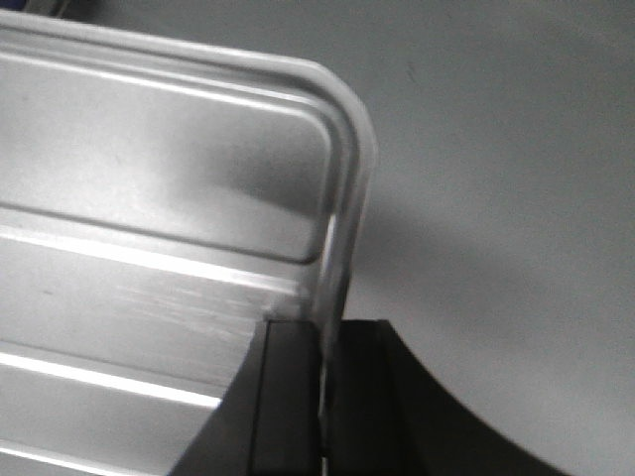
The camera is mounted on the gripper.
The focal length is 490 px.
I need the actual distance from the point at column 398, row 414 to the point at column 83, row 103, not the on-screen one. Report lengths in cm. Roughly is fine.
They're about 9 centimeters apart.
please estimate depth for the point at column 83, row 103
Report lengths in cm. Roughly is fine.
Depth: 11 centimeters.
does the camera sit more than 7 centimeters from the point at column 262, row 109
Yes
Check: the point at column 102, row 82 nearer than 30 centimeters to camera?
Yes
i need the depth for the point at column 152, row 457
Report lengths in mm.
149 millimeters from the camera.
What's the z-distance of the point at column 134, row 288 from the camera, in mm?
Somewhere near 137 millimeters.
